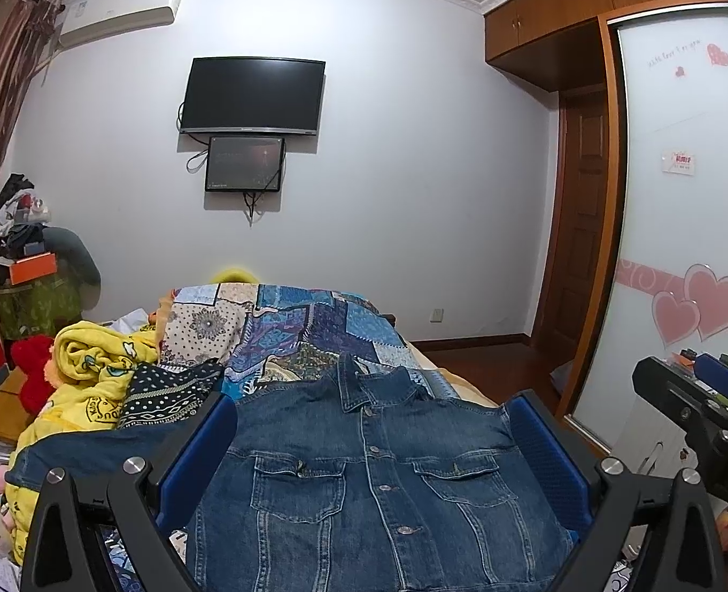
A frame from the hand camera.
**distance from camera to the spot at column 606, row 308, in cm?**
110.3

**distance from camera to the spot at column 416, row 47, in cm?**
156.6

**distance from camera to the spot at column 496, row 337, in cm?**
233.3

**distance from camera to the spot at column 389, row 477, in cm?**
39.2

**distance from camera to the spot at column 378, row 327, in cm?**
107.7

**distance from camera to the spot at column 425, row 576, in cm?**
20.3

